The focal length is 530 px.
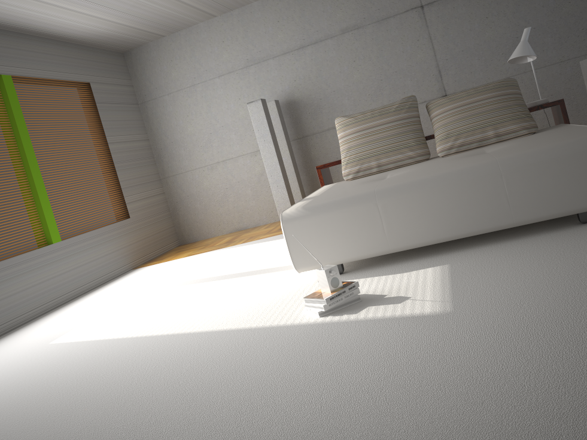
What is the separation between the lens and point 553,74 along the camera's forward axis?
21.5 feet

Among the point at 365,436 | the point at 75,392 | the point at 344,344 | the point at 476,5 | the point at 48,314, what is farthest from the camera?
the point at 476,5

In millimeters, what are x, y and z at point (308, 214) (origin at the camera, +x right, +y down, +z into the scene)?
(101, -40, 3582)

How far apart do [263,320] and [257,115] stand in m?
4.04

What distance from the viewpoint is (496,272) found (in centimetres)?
280

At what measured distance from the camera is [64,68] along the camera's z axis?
261 inches

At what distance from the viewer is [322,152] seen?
24.7ft

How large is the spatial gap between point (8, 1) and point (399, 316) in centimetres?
498

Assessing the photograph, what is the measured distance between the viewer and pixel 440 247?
144 inches

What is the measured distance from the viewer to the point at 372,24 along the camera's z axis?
276 inches

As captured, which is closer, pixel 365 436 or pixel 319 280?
pixel 365 436

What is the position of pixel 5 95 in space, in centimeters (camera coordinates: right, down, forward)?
(-315, -136, 567)

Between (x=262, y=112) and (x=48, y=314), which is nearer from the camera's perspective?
(x=48, y=314)

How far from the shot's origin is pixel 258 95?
7606 millimetres

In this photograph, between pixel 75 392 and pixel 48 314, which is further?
pixel 48 314

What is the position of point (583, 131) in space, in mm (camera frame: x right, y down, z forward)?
(1843, -562, 3353)

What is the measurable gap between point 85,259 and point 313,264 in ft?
12.2

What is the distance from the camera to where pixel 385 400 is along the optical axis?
1.83m

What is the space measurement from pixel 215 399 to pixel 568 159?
2.38m

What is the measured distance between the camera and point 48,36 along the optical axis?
21.1 ft

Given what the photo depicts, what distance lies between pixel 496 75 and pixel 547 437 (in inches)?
243

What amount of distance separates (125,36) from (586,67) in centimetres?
583

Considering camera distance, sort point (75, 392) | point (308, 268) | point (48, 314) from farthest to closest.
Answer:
point (48, 314), point (308, 268), point (75, 392)
